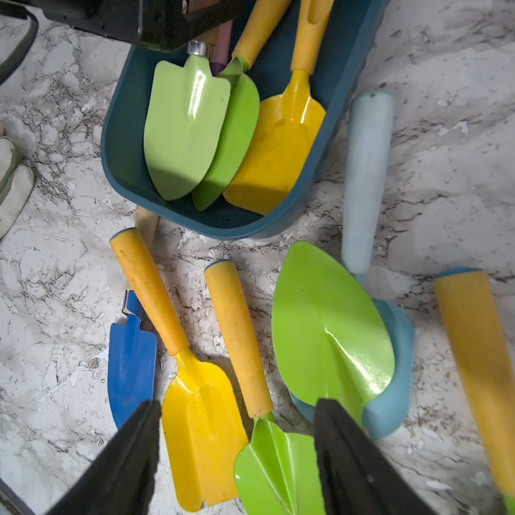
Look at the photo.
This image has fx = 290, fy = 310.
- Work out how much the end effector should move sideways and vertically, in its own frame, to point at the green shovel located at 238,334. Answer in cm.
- right by 0.5 centimeters, down by 4.6 centimeters
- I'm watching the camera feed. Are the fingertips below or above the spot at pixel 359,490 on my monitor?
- above
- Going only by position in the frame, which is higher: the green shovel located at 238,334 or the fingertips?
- the green shovel located at 238,334
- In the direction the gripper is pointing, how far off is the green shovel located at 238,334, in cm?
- 9.3 centimeters
